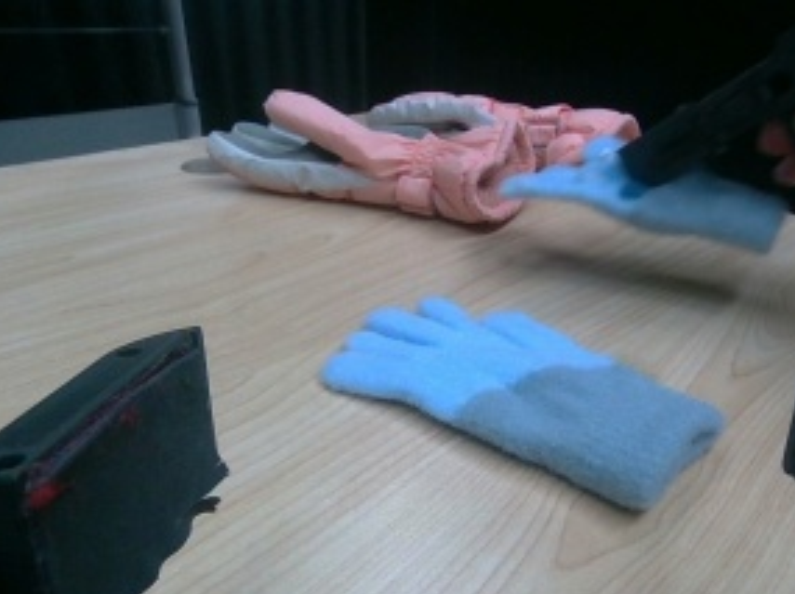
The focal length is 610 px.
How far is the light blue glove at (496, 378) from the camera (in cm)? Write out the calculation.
Real size ≈ 13.3 cm
Edge pixels: (365, 325), (693, 459)
Apparent size = sqrt((693 - 365)^2 + (459 - 325)^2) = 354 px
Distance from the camera = focal length * real size / apparent size = 610 * 13.3 / 354 = 22.9 cm
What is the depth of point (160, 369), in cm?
8.0
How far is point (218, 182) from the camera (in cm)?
42.3
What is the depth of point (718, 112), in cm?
24.8
